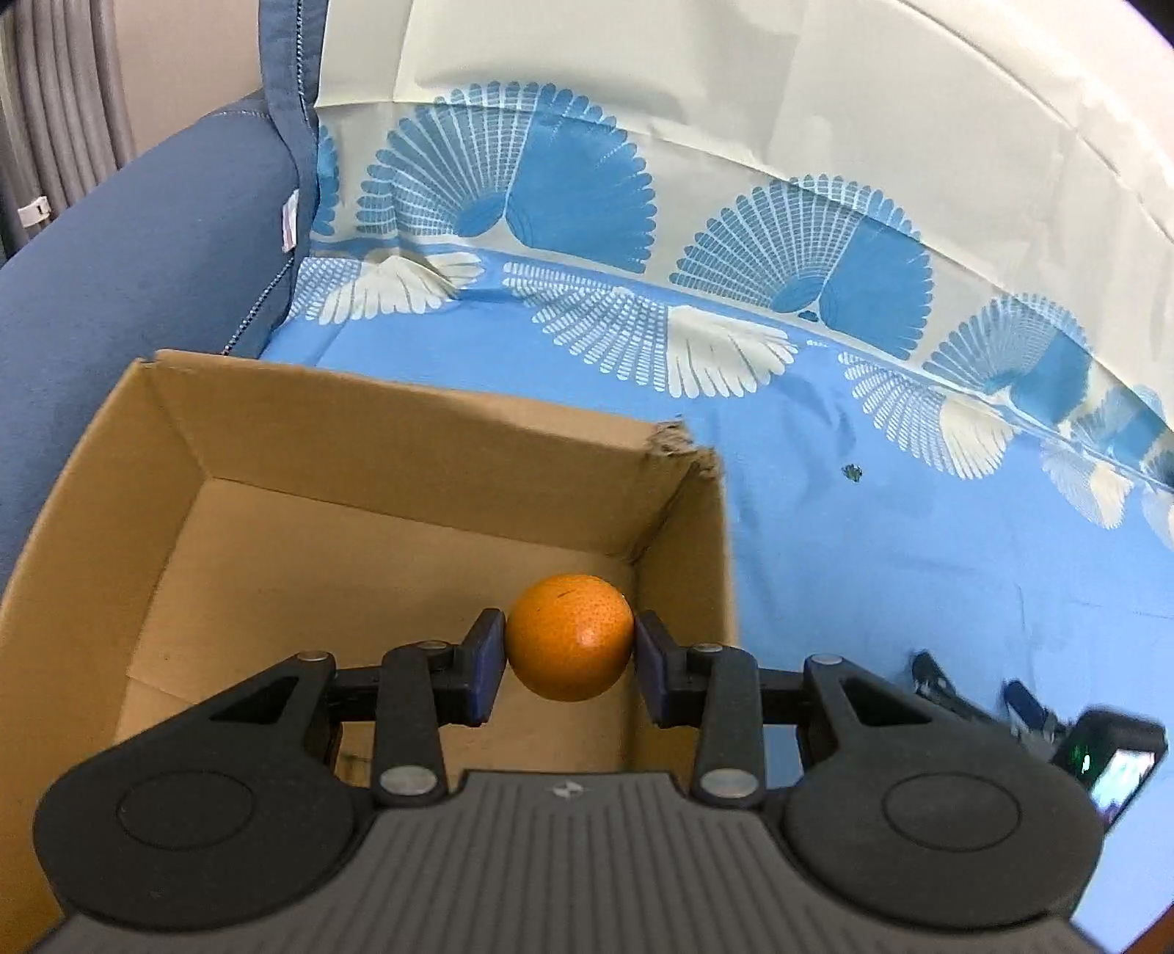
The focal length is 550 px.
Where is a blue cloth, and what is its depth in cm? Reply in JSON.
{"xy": [169, 256], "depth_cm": 26.3}
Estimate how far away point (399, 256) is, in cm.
44.8
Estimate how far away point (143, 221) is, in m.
0.251
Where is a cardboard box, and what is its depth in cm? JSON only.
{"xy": [238, 514], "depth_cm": 27.1}
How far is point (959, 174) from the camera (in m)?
0.351
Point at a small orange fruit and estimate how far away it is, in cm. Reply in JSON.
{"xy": [569, 630], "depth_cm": 12.9}
